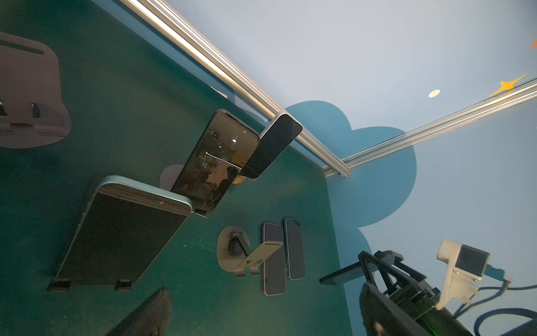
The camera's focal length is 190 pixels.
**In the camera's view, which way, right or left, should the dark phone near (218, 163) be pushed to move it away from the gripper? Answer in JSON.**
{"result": "left"}

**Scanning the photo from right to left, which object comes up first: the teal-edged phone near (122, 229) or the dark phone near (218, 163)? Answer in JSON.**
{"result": "the dark phone"}

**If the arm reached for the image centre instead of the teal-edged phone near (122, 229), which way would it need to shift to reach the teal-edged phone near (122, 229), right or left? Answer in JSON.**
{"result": "left"}

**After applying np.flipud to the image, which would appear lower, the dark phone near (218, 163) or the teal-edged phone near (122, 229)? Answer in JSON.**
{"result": "the dark phone"}

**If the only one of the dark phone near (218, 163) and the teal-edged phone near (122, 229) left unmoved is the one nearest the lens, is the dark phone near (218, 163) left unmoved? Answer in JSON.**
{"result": "no"}

